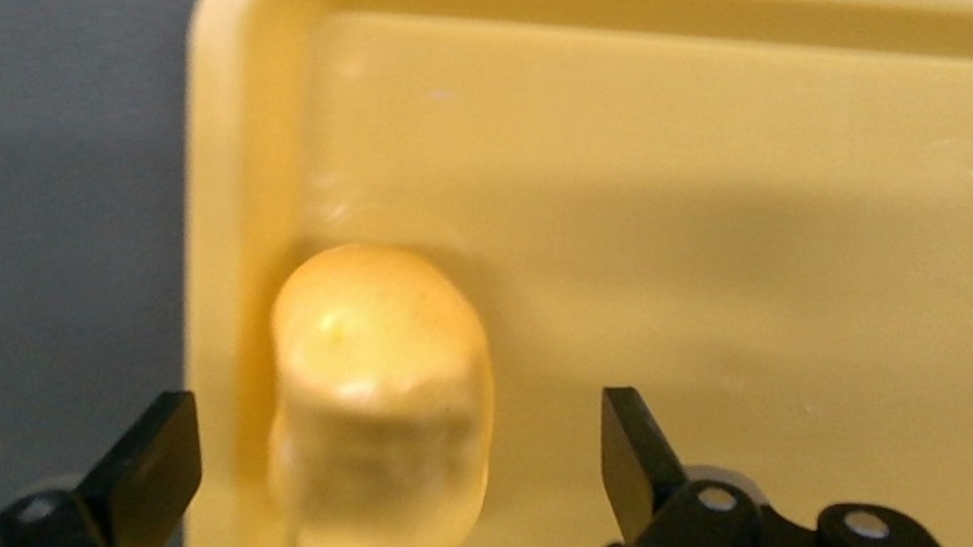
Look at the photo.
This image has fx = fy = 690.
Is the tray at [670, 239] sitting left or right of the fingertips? Right
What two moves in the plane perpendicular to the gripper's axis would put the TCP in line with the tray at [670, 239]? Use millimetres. Right: 81 millimetres, up: 37 millimetres
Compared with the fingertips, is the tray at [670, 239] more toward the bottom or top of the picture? Top
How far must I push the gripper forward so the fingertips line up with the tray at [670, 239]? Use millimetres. 55 millimetres
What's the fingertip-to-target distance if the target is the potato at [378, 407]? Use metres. 0.009 metres
